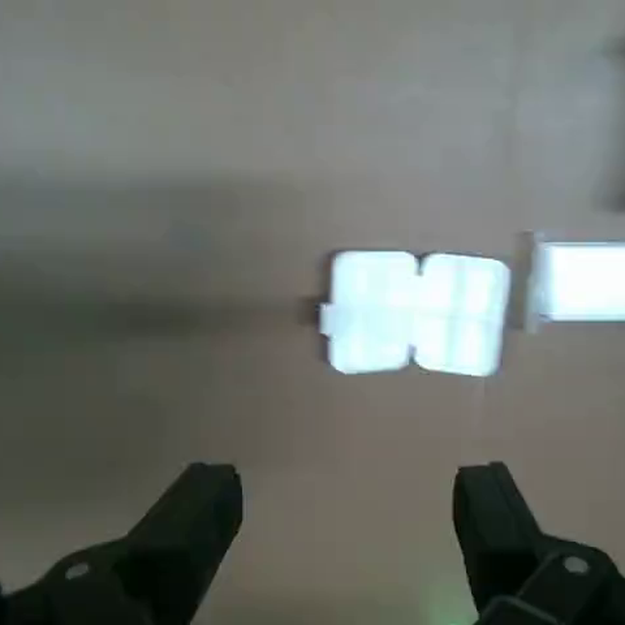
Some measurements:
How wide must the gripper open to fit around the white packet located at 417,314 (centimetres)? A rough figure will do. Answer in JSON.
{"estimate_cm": 11}

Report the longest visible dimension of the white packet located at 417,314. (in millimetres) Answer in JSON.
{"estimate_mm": 170}

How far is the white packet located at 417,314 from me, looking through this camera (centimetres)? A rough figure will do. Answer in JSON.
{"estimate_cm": 46}

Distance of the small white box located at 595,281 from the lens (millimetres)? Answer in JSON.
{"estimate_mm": 452}

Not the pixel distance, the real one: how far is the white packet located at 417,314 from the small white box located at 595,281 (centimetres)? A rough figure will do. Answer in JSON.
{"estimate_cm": 16}

